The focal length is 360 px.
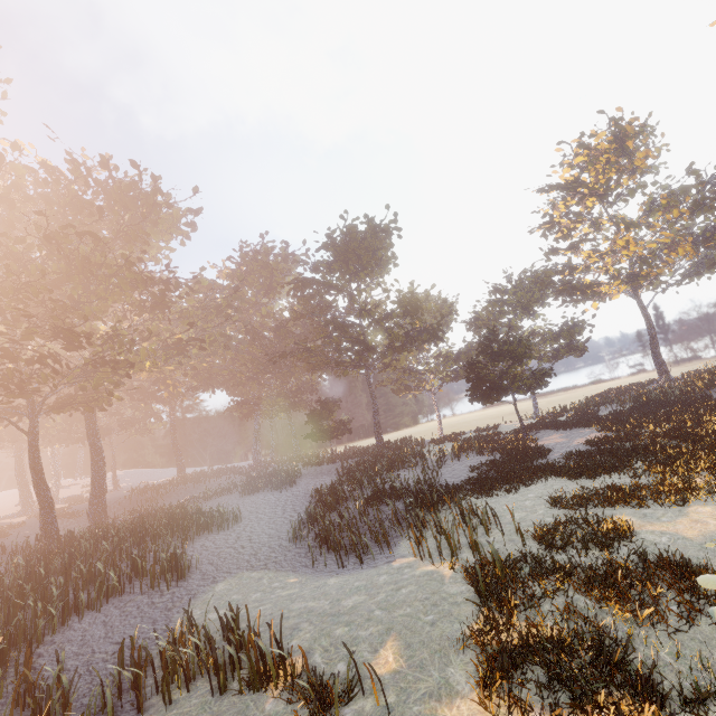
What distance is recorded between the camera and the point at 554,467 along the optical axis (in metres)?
17.9

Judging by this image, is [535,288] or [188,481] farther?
[188,481]

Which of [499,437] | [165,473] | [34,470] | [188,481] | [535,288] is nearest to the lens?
[34,470]

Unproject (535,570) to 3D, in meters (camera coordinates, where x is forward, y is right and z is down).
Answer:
(9.18, 4.55, 5.44)

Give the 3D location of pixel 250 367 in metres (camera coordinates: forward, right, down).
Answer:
(56.44, -17.02, 1.50)

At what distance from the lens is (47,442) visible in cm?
4984

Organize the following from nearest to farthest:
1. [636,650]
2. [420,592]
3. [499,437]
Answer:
[636,650]
[420,592]
[499,437]

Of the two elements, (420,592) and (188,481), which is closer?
(420,592)

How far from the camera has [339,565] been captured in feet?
48.4

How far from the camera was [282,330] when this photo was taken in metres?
48.6

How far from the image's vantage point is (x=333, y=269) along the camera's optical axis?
38.9m

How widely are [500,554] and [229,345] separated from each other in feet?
121

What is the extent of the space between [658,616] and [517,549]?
4391 mm

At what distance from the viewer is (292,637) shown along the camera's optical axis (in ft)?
30.7

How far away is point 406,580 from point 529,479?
9602 mm

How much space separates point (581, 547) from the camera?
33.6ft

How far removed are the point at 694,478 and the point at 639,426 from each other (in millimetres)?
12014

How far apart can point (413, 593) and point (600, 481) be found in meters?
10.2

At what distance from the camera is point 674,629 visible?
669 cm

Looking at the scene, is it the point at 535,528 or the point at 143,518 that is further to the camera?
the point at 143,518

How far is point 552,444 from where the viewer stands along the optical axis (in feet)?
80.1

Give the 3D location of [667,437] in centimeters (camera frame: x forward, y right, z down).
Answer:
(1866, 1612, 417)

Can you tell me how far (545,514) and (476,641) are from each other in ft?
24.6
